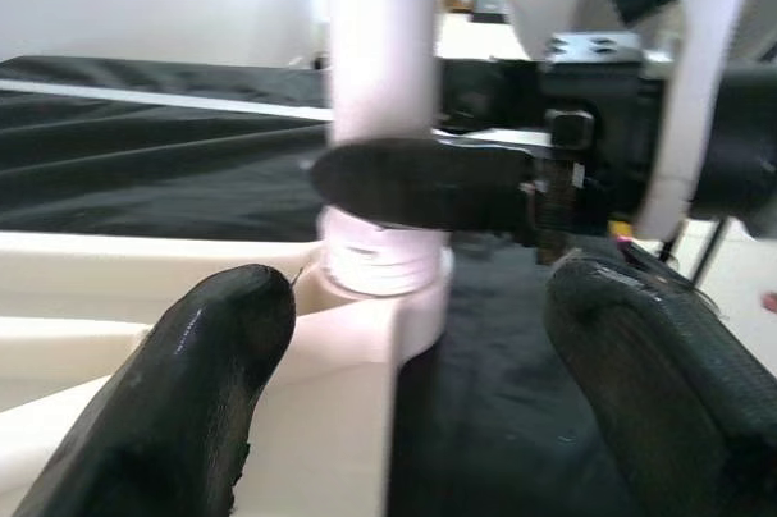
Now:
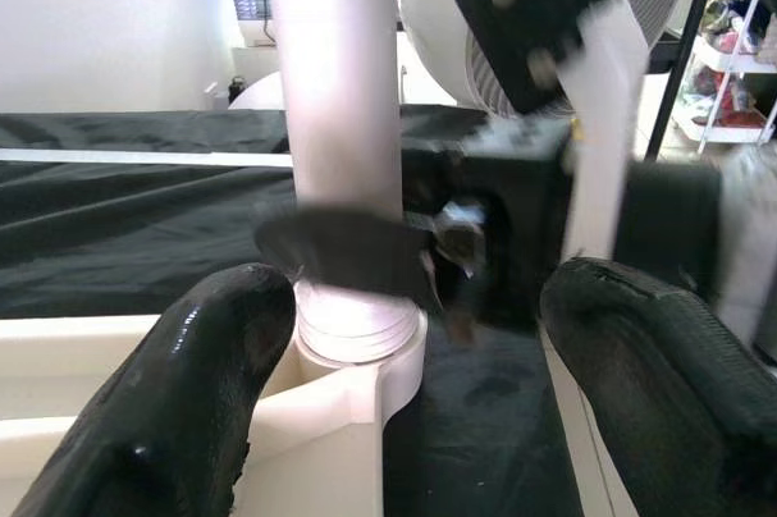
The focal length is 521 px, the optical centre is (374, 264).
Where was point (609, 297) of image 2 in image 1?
on the gripper
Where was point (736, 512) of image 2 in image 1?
on the gripper
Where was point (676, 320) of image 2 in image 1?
on the gripper
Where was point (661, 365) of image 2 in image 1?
on the gripper
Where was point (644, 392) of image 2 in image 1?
on the gripper
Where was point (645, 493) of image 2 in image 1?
on the gripper
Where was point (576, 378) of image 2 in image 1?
on the gripper
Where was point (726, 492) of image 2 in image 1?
on the gripper
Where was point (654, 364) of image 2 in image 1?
on the gripper
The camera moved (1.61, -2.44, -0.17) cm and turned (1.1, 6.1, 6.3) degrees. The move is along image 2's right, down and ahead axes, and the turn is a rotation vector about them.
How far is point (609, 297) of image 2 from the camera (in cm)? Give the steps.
Match in image 1: it moves with the camera, so can't triangulate
Estimated depth ≈ 7.7 cm
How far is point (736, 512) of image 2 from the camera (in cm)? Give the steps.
Match in image 1: it moves with the camera, so can't triangulate
Estimated depth ≈ 5.8 cm
